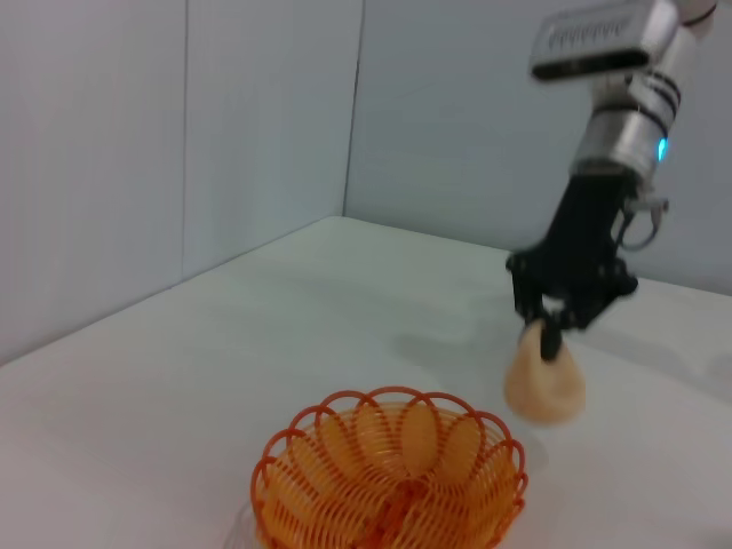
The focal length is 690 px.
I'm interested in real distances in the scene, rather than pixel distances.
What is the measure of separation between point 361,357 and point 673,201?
506 millimetres

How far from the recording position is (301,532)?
1.147 ft

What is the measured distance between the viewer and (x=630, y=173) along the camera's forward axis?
0.503 meters

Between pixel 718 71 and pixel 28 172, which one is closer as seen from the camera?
pixel 28 172

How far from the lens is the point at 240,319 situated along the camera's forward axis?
64.0cm

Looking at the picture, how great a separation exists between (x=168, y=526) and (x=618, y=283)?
33.1 centimetres

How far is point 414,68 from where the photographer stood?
931mm

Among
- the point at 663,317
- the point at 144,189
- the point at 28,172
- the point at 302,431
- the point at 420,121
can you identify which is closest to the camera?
the point at 302,431

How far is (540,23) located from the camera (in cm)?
85.9

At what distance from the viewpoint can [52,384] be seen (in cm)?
50.1

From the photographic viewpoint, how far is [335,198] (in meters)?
0.990

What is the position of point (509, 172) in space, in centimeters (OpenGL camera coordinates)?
(20.1, 14.0, -92.7)

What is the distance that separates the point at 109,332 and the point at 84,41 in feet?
0.755

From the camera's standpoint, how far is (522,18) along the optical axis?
866 millimetres

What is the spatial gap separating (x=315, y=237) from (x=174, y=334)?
0.345 meters

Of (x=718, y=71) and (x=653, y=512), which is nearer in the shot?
(x=653, y=512)

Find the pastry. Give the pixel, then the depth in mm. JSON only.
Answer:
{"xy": [548, 382], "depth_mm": 473}

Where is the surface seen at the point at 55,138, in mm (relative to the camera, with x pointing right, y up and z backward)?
(-220, 101, -512)
